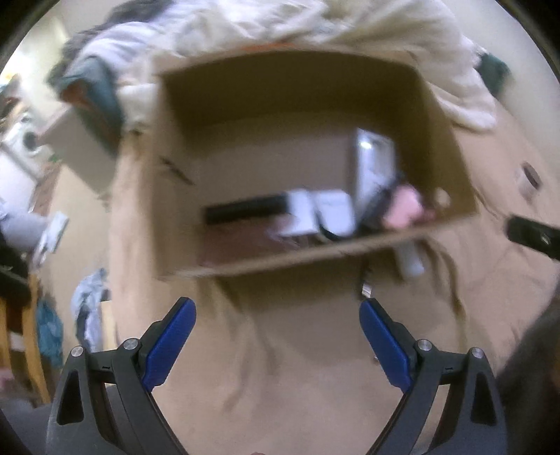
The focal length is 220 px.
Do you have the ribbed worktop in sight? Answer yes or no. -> No.
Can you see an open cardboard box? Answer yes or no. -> Yes.
